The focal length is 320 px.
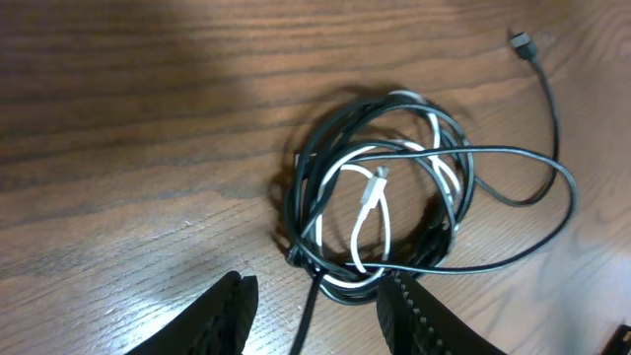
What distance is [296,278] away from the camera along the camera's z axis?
0.189 m

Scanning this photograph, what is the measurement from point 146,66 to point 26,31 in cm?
4.2

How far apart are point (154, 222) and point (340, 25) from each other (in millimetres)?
157

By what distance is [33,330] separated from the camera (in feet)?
0.417

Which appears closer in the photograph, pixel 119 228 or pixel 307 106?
pixel 119 228

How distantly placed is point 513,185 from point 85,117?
0.343m

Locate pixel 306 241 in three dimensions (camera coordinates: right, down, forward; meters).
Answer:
(-0.006, 0.033, 0.169)

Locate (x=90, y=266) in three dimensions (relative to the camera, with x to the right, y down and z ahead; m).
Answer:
(-0.098, 0.038, 0.136)

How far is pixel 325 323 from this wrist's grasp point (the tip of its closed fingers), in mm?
121

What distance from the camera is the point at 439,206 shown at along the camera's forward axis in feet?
0.811

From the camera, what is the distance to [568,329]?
387 mm

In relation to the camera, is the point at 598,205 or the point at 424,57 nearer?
the point at 424,57

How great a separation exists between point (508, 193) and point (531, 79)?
0.124m

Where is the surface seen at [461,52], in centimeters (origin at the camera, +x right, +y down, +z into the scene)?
(12.0, -10.5, 26.6)

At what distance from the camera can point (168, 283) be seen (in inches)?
6.01

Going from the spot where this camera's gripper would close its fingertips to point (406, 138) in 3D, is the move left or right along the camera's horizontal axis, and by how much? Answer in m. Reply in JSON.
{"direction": "right", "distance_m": 0.066}

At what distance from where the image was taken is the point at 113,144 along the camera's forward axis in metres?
0.140

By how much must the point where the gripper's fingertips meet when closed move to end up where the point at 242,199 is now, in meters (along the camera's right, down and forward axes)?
(-0.039, -0.022, 0.075)

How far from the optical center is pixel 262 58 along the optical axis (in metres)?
0.175

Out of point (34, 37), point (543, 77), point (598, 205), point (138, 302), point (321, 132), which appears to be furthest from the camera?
point (598, 205)

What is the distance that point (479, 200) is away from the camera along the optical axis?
0.932 ft

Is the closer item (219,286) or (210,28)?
(219,286)

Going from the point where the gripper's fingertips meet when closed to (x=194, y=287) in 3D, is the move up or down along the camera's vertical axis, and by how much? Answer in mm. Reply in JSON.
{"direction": "down", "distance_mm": 21}

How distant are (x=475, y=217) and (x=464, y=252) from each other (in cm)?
3.3

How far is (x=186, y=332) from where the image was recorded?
0.199 feet

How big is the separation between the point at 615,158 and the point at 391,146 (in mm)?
449

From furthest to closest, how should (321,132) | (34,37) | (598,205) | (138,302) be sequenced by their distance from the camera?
(598,205)
(321,132)
(138,302)
(34,37)
